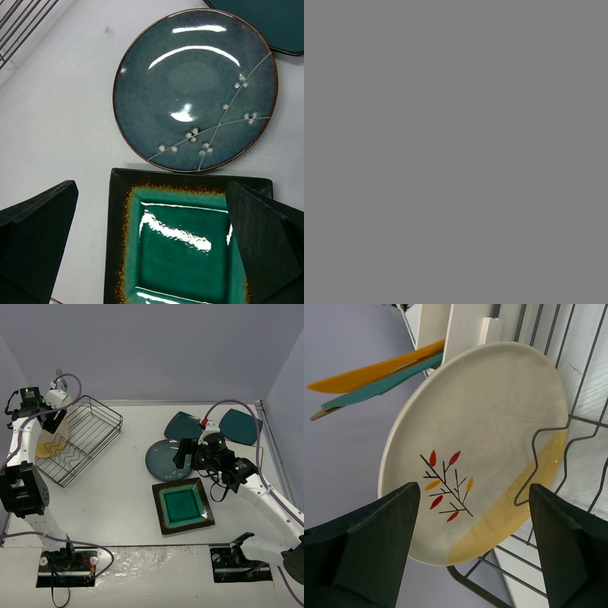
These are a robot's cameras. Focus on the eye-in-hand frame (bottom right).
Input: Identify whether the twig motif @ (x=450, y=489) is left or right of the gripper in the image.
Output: left
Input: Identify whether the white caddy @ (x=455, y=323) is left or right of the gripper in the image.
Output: left
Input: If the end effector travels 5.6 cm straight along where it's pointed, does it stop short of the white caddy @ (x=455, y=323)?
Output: Yes
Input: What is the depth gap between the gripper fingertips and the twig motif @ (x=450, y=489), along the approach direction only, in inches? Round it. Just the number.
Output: 1
